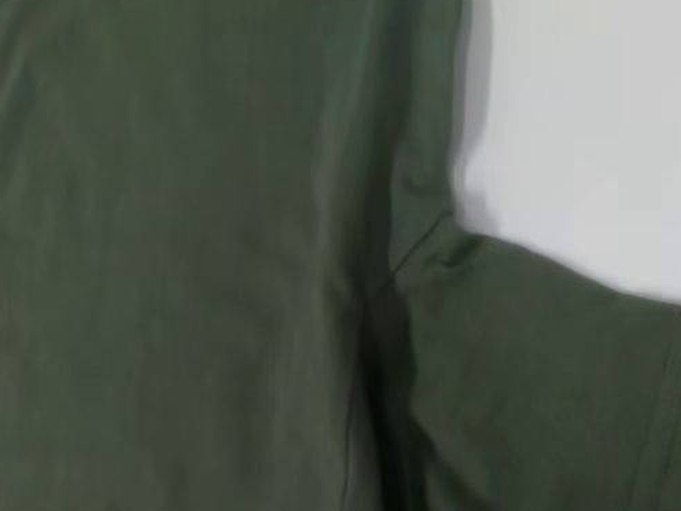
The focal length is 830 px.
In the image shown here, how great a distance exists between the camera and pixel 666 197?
0.22 metres

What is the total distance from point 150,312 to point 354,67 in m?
0.11

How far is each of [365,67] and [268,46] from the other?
5.0cm

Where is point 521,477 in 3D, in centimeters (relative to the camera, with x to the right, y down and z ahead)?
(4.6, 5.7, 21.5)

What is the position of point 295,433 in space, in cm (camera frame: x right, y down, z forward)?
(-1.3, 5.4, 24.9)

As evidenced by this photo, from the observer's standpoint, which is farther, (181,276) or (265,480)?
(181,276)

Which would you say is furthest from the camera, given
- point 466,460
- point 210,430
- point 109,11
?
point 109,11

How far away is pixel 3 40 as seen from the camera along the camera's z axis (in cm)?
39.1

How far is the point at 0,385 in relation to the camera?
0.32 m

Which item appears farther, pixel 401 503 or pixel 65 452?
pixel 65 452

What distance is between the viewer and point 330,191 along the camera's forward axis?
0.27 m

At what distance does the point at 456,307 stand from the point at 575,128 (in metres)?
0.06

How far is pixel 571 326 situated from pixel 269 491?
10.1 centimetres

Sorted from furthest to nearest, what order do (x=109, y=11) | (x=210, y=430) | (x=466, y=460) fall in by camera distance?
(x=109, y=11), (x=210, y=430), (x=466, y=460)

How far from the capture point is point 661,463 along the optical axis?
0.659 ft

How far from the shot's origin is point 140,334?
292 mm

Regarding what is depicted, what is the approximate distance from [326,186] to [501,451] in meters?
0.10

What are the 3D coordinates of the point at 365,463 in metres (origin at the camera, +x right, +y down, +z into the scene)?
(0.007, 0.056, 0.224)

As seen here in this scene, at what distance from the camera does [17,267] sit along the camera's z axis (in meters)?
0.34

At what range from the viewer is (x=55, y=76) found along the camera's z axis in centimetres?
36.3

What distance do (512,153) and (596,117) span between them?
2.5 cm

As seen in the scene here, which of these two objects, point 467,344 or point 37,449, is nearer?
point 467,344

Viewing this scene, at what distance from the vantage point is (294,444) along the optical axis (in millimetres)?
248
